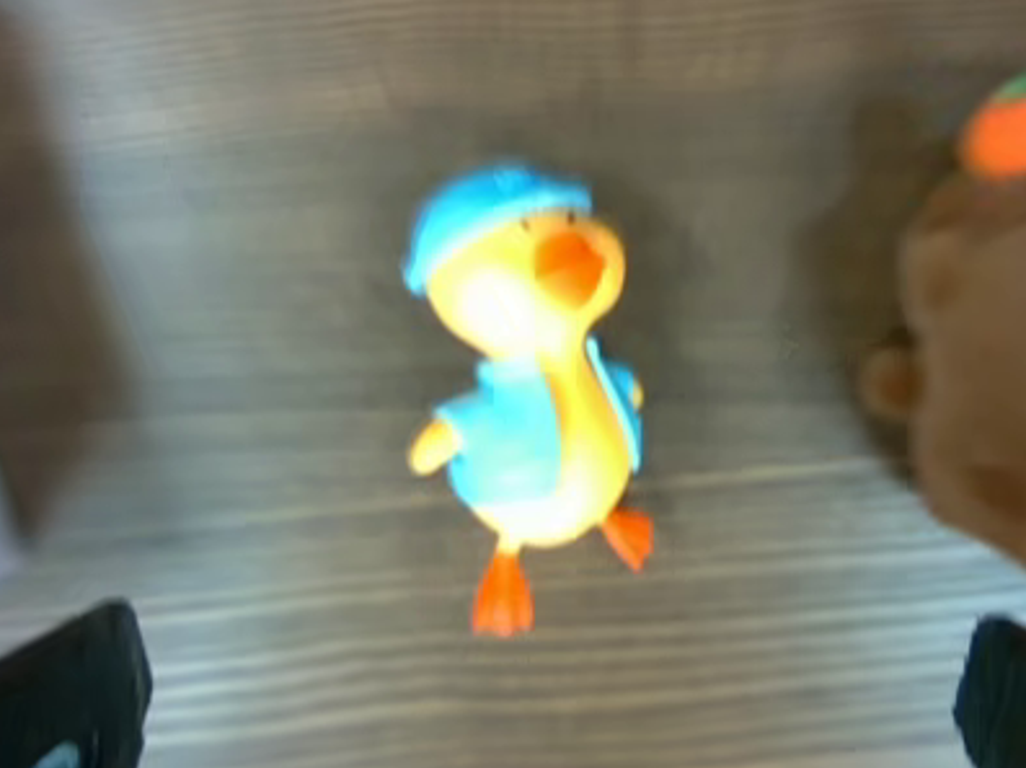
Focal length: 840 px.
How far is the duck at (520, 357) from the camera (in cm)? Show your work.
Actual size ≈ 10.3 cm
Endpoints: (506, 163), (535, 547)
Size in pixels = sqrt((535 - 506)^2 + (547 - 163)^2) = 385 px
Distance from the camera = focal length * actual size / size in pixels = 840 * 10.3 / 385 = 22.5 cm
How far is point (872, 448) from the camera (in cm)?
26.8
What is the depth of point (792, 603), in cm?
27.7
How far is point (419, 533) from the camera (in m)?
0.27
